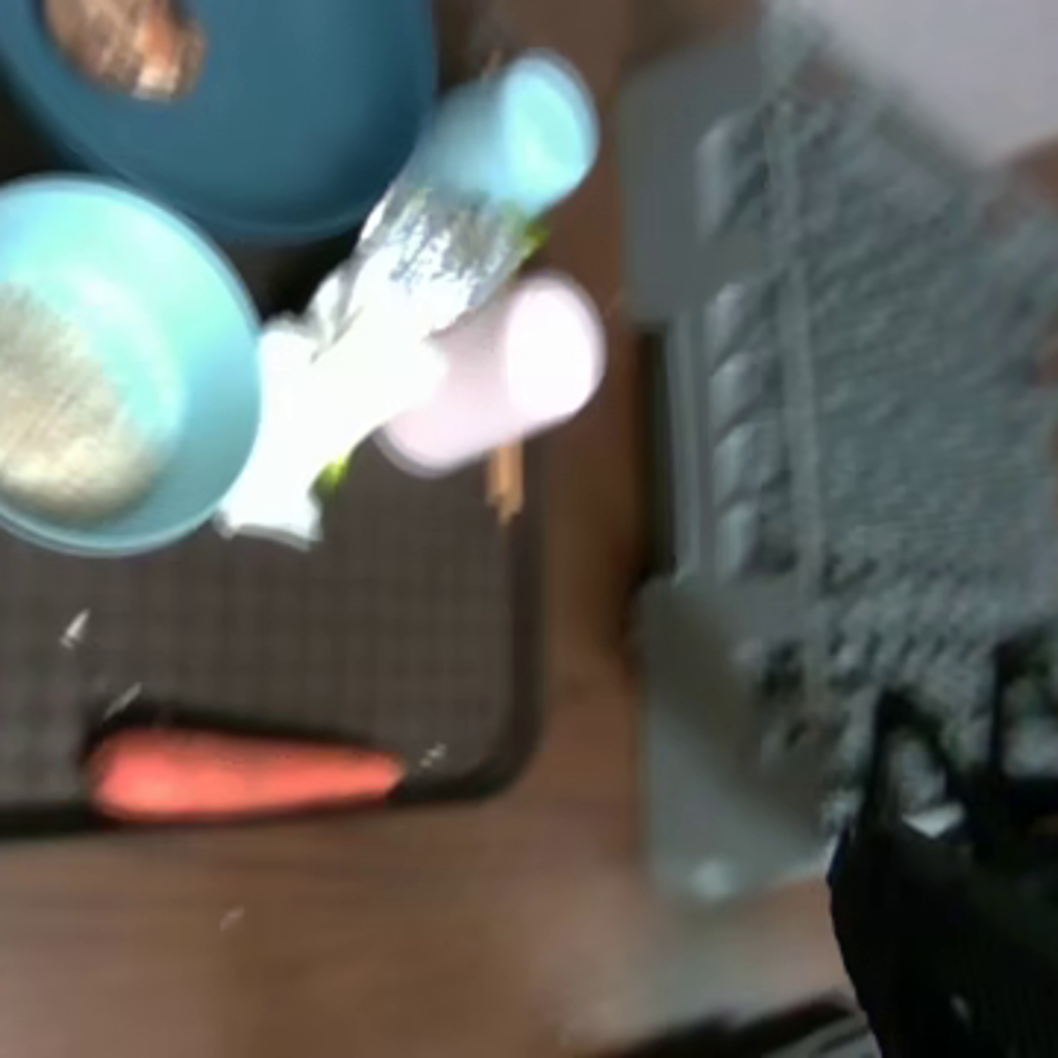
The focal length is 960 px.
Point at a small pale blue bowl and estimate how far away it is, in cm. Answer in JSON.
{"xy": [69, 236], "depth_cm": 31.9}
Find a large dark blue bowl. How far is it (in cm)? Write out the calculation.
Pixel: (271, 151)
Opposite edges: (36, 121), (424, 121)
Apparent size = 424 - 36 = 388 px
Actual size ≈ 15.9 cm
Distance = focal length × actual size / apparent size = 960 × 15.9 / 388 = 39.3 cm
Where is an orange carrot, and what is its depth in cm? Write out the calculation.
Pixel: (166, 777)
Opposite edges: (245, 739), (245, 815)
Apparent size = 815 - 739 = 76 px
Actual size ≈ 2.7 cm
Distance = focal length × actual size / apparent size = 960 × 2.7 / 76 = 34.1 cm
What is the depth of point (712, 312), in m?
0.518
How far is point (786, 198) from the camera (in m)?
0.491
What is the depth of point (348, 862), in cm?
39.9
